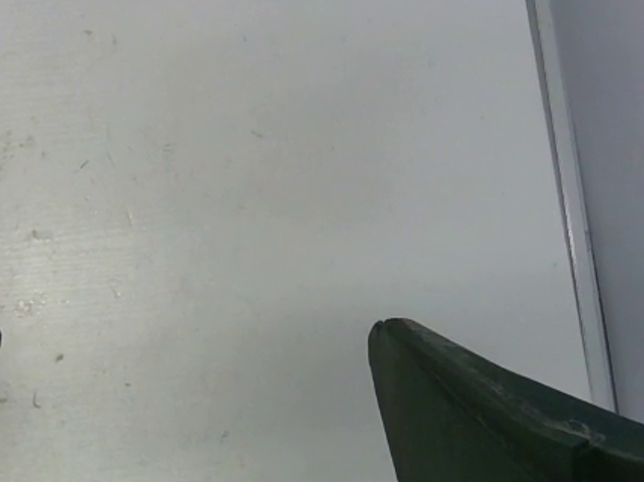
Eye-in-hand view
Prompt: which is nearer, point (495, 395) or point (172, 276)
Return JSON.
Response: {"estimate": "point (495, 395)"}

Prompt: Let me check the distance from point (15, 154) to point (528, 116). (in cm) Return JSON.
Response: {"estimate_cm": 31.5}

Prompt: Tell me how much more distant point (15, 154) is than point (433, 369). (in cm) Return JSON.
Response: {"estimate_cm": 24.7}

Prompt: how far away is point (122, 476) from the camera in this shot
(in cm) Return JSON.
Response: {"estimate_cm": 36.2}

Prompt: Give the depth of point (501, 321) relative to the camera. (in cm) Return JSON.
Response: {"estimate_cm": 42.0}

